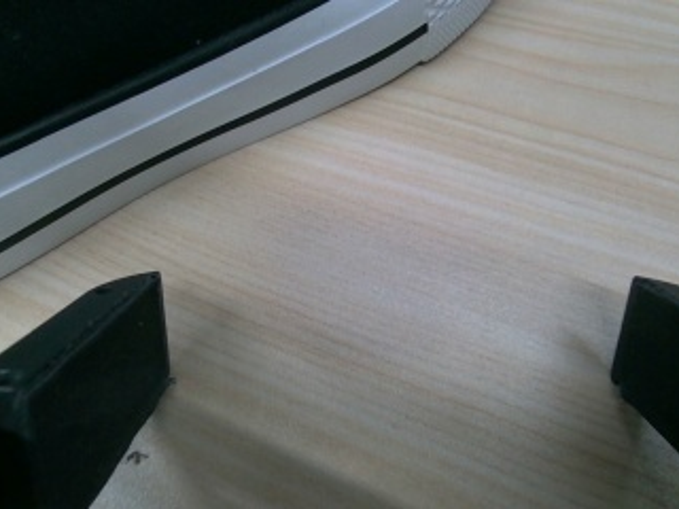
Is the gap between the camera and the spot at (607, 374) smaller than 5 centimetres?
No
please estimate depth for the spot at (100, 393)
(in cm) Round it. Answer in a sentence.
In camera coordinates, the spot at (100, 393) has a depth of 6 centimetres.
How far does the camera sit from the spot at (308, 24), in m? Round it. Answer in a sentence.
The camera sees the spot at (308, 24) at a depth of 0.11 metres.
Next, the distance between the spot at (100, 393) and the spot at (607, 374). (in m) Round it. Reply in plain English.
Straight-line distance, the spot at (100, 393) to the spot at (607, 374): 0.10 metres.
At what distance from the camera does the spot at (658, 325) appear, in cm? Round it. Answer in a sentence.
The range from the camera to the spot at (658, 325) is 7 centimetres.
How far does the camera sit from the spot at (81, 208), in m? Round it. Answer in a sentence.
From the lens, the spot at (81, 208) is about 0.11 metres away.
